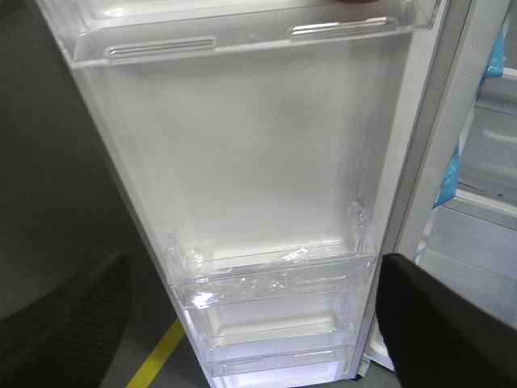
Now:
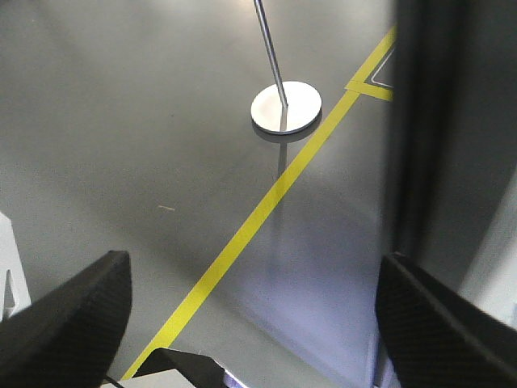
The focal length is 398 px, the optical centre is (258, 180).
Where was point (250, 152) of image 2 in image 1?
hidden
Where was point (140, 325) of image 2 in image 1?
out of view
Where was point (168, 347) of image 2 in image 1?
out of view
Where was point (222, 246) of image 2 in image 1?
[150, 350]
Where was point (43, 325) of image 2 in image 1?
on the gripper
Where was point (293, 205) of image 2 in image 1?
hidden
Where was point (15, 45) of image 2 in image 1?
out of view
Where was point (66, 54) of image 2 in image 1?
out of view
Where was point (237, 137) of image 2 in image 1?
hidden
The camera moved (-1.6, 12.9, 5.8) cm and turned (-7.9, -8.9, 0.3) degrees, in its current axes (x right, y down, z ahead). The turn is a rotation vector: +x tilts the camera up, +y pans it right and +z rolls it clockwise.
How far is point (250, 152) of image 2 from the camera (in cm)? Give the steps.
In image 1: hidden, so can't triangulate
Depth by eye ≈ 145.6 cm
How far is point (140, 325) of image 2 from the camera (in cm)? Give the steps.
In image 1: out of view, so can't triangulate
Depth by eye ≈ 111.7 cm
